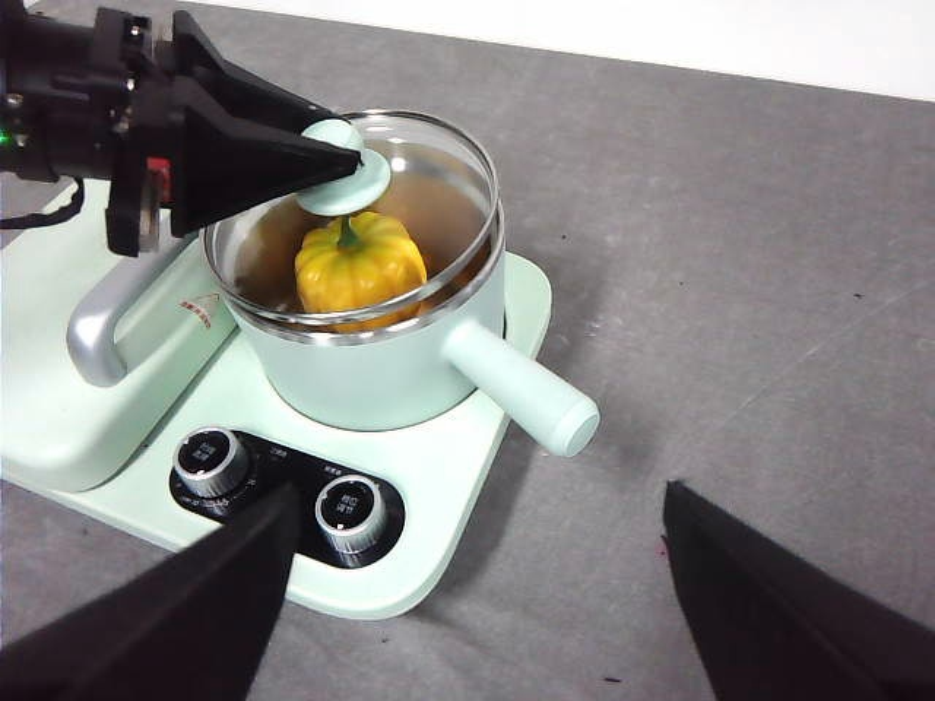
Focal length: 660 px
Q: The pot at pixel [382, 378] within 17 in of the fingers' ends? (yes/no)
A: yes
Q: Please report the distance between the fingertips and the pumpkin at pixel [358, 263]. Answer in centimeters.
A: ~28.2 cm
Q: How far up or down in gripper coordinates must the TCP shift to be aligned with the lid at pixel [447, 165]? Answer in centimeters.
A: 3.3 cm up
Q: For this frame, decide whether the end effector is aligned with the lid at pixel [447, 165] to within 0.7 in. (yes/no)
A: no
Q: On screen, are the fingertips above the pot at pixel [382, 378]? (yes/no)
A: no
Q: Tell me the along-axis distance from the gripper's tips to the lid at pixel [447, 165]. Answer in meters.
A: ~0.289 m
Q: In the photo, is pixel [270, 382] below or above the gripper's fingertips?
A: above
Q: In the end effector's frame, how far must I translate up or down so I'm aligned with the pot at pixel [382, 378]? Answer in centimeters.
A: 6.4 cm down
